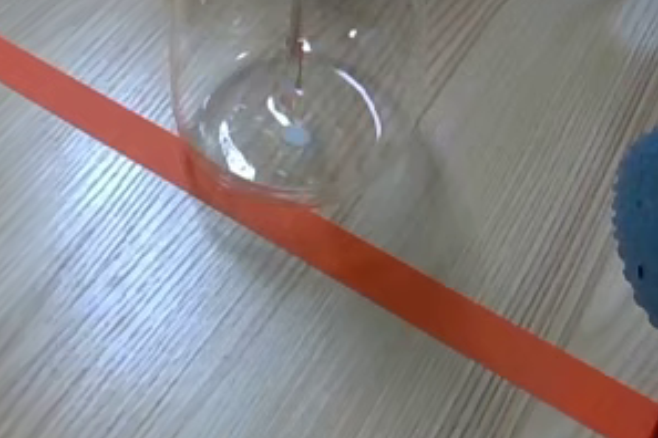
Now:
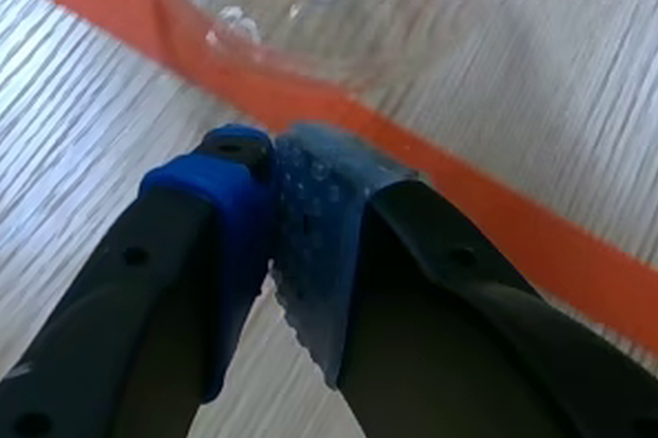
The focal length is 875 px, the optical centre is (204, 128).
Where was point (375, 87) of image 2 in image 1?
[331, 203]
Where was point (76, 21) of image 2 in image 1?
[133, 165]
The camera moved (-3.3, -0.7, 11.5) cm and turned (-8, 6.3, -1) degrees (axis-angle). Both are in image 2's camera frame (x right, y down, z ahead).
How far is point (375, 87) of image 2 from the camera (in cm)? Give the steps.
Same point in image 1: (331, 203)
Lens distortion: small
With the camera's turn undone = (331, 203) rotated by (8, -6.3, 1) degrees = (233, 82)
Disparity in x = 233 - 375 = -142 px
Pixels from centre = 233 - 204 = 29 px
Depth = (focal length × move right - pixels from centre × move ahead) / disparity = (875 × (-3.3) - 29 × 11.5) / (-142) = (-2887.5 - 333.5) / (-142) = -3221 / (-142) = 22.7 cm
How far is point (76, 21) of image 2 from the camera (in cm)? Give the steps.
Same point in image 1: (133, 165)
Lens distortion: small
With the camera's turn undone = (133, 165) rotated by (8, -6.3, 1) degrees = (35, 40)
Disparity in x = 35 - 76 = -41 px
Pixels from centre = 35 - 204 = -169 px
Depth = (focal length × move right - pixels from centre × move ahead) / disparity = (875 × (-3.3) - (-169) × 11.5) / (-41) = (-2887.5 - (-1943.5)) / (-41) = -944 / (-41) = 23.0 cm
